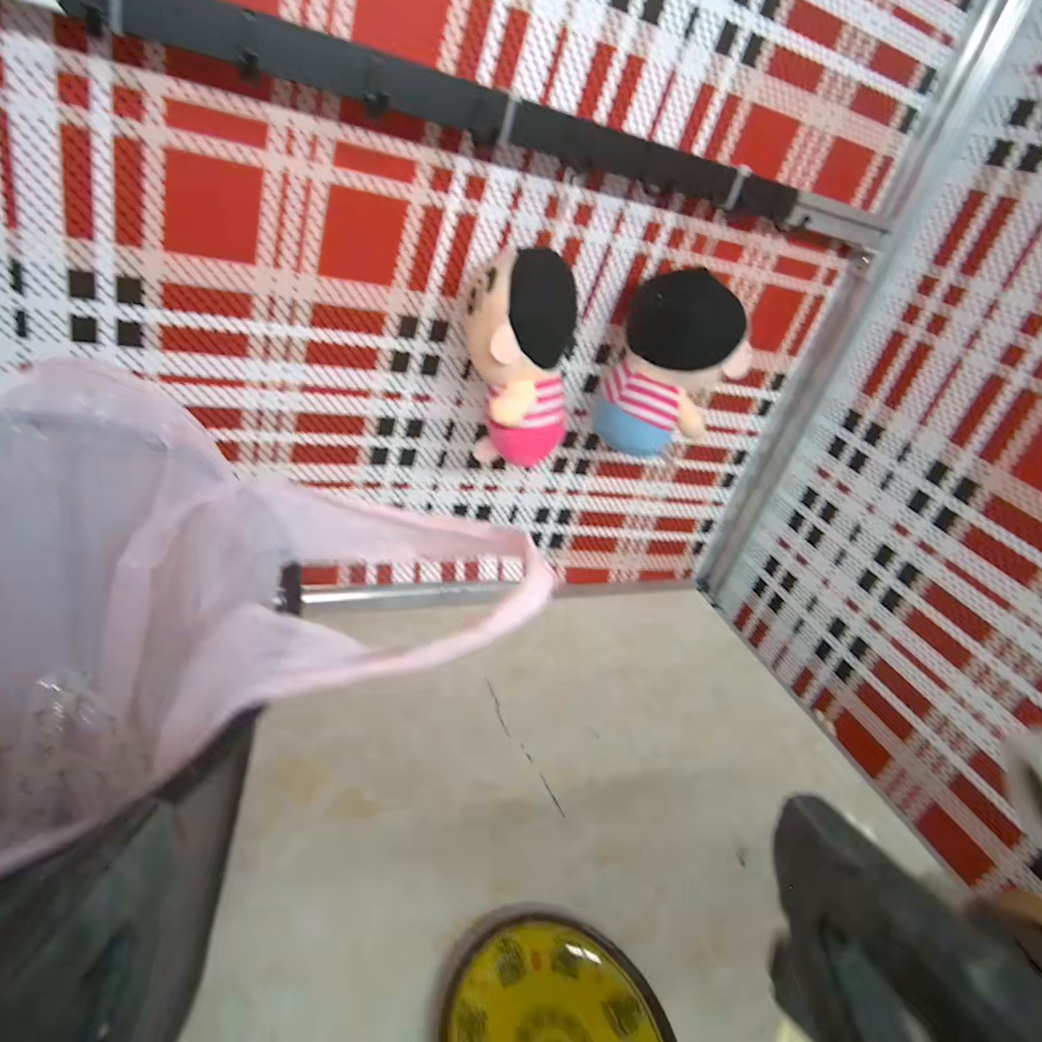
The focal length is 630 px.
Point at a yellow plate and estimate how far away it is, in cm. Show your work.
Pixel: (545, 981)
Edge pixels: (451, 976), (640, 976)
Size in pixels = 640 - 451 = 189 px
Actual size ≈ 12.5 cm
Depth = focal length × actual size / size in pixels = 630 × 12.5 / 189 = 41.7 cm
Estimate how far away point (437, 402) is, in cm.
63.6
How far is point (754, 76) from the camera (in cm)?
55.0
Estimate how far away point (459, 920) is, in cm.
42.8
